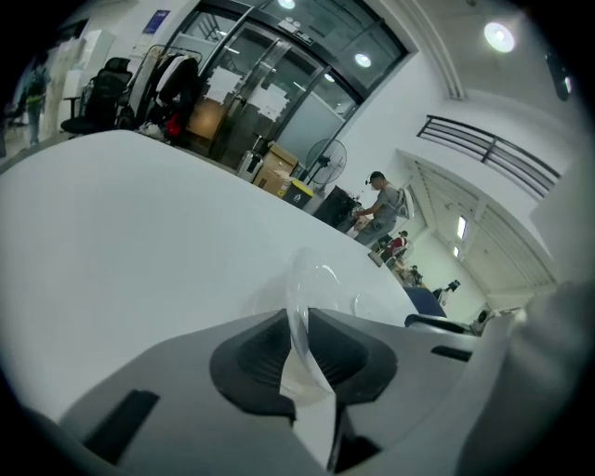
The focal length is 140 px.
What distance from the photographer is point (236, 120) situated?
182.3 centimetres

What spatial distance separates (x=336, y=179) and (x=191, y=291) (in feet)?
9.669

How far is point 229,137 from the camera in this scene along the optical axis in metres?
1.978

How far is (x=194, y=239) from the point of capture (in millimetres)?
162

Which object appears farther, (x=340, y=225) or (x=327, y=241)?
(x=340, y=225)

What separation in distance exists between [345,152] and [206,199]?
2.733 metres

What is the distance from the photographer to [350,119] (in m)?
2.091

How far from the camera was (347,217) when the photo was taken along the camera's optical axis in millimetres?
2491

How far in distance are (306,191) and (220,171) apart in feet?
5.984

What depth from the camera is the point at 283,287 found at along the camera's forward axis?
198mm

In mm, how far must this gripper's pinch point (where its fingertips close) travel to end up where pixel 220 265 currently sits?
118

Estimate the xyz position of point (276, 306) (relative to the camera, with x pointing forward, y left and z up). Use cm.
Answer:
(16.9, 2.6, -8.5)

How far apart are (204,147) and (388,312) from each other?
10.248ft

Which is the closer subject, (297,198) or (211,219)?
(211,219)

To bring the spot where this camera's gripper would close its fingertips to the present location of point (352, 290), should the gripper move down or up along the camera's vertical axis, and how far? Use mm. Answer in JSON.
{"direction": "down", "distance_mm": 62}

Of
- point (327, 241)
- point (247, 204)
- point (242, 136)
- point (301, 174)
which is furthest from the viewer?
point (301, 174)

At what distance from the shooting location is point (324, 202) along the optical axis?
8.634 ft

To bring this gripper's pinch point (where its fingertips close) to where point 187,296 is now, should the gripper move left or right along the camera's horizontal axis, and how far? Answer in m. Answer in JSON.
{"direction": "left", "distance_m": 0.117}

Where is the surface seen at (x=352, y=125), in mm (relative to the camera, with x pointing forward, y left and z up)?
(1989, -995, 2057)

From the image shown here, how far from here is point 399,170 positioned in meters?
2.717

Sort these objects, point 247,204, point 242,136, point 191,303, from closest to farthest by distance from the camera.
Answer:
1. point 191,303
2. point 247,204
3. point 242,136

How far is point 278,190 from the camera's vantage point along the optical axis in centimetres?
200.3

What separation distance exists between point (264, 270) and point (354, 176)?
121.04 inches

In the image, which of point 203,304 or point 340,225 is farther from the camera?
point 340,225

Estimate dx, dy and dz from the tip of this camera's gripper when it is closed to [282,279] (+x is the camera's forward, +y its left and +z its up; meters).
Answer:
(0.097, 0.030, -0.006)

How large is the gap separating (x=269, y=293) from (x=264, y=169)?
2005mm

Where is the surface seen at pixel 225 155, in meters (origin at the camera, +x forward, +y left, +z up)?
(2.180, 1.305, 1.549)
